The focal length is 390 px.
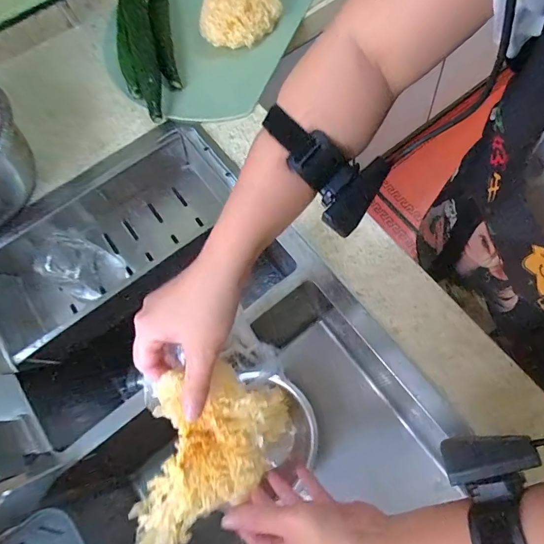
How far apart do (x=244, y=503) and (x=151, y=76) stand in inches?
22.37

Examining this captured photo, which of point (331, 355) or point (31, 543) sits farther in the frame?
point (331, 355)

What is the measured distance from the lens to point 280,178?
296mm

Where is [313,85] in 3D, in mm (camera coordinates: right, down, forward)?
(32, -136, 274)

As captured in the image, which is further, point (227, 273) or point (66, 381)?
point (66, 381)

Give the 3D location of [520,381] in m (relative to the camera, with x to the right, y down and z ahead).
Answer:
(0.269, 0.118, 0.384)

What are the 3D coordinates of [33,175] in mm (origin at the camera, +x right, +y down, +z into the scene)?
(-318, -135, 586)

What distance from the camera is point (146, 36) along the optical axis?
62.0 cm

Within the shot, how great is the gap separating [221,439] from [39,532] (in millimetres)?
223

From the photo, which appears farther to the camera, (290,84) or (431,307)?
(431,307)

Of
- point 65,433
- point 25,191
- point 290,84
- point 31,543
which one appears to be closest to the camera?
point 290,84

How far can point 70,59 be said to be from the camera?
666 mm

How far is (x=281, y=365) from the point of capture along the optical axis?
61.2cm

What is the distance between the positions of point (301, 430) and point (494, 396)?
0.301m

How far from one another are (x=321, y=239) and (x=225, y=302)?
219 mm

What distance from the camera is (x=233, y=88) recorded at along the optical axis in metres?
0.634

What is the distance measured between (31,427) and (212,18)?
0.576 metres

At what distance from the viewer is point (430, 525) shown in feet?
0.949

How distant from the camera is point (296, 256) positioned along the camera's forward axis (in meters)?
0.481

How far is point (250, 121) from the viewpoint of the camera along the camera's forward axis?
56.6 cm

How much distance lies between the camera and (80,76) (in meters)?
0.659

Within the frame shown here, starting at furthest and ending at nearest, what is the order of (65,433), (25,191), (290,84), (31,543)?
(65,433) > (25,191) > (31,543) > (290,84)

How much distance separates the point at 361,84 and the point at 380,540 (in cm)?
34.3
